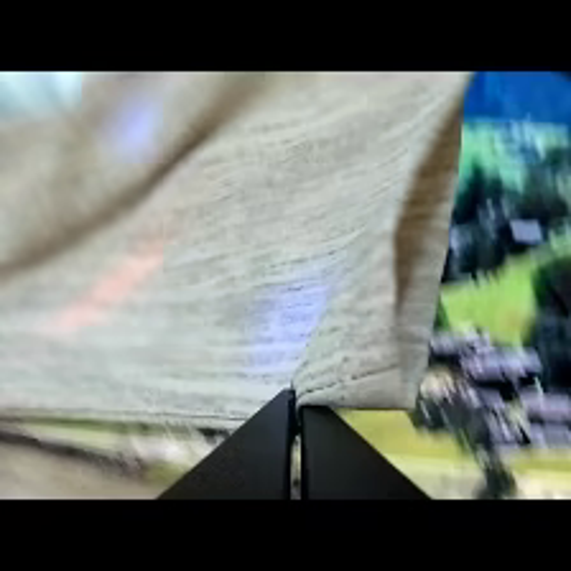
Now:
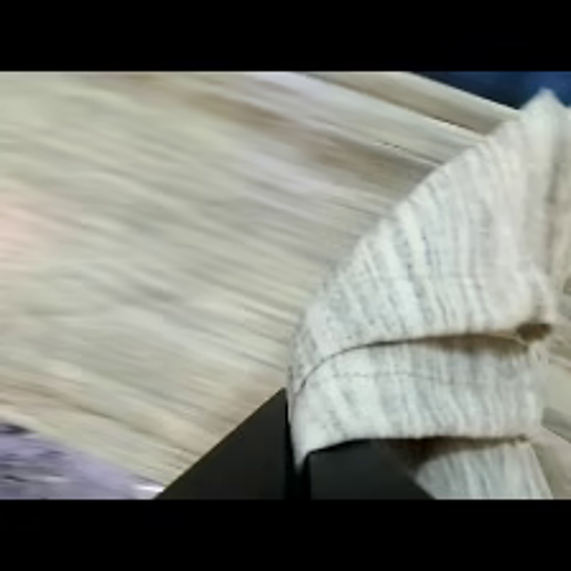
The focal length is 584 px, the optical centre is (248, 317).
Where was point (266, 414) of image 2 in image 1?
on the gripper
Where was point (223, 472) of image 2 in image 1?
on the gripper
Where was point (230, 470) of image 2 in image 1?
on the gripper
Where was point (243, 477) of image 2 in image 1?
on the gripper
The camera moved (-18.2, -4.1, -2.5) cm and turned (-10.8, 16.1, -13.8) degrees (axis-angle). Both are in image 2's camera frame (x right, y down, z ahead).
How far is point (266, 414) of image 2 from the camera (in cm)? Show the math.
Match in image 1: it moves with the camera, so can't triangulate
Estimated depth ≈ 14.5 cm
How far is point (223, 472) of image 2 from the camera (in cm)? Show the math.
Match in image 1: it moves with the camera, so can't triangulate
Estimated depth ≈ 11.2 cm
